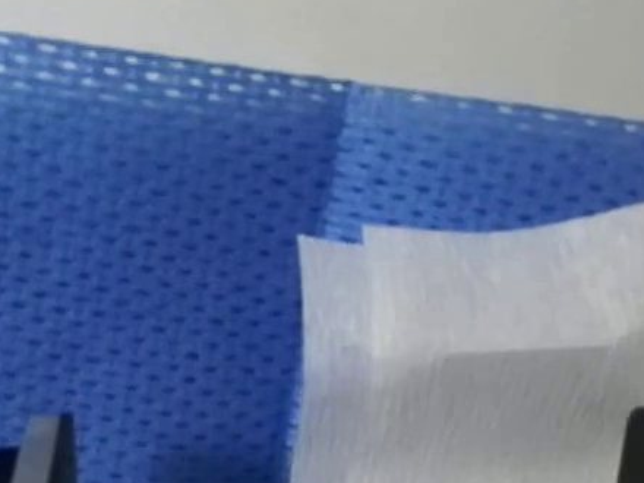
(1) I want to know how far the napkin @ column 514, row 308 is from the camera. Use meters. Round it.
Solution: 0.18 m
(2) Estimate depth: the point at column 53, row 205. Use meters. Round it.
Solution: 0.17 m
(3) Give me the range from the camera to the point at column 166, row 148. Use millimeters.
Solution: 177 mm
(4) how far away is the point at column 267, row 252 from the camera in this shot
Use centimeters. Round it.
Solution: 19 cm
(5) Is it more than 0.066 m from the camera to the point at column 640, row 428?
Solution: Yep
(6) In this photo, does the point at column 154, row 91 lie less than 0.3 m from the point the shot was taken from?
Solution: Yep
